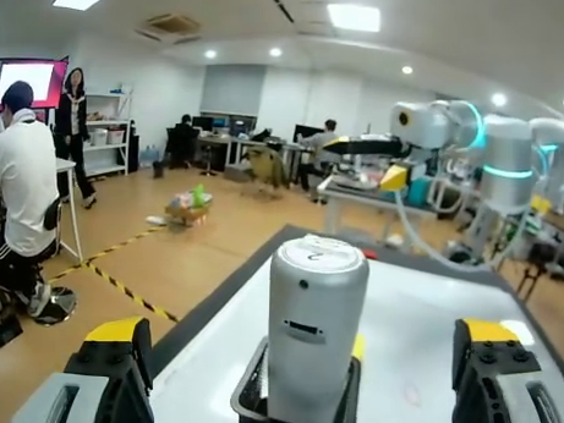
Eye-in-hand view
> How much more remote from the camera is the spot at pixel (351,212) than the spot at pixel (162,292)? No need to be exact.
Around 217cm
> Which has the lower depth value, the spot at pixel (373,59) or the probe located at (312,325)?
The probe located at (312,325)
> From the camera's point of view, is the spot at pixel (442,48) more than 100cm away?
Yes
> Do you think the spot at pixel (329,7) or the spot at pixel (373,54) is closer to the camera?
The spot at pixel (329,7)
